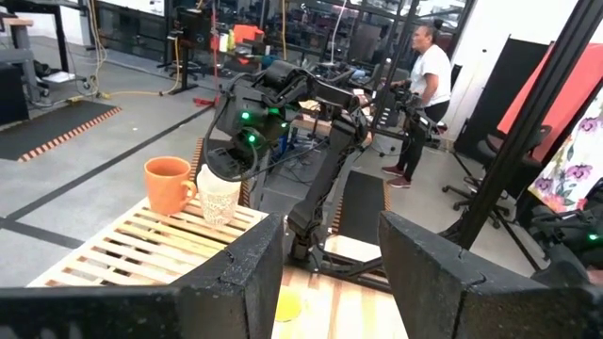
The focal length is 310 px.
Verify: width of the brown-orange mug > 60 millimetres?
Answer: yes
What's the camera's distance to the handle?
Answer: The handle sits about 633 millimetres away.
Could you estimate how far the brown-orange mug is from the camera?
Answer: 610 millimetres, roughly.
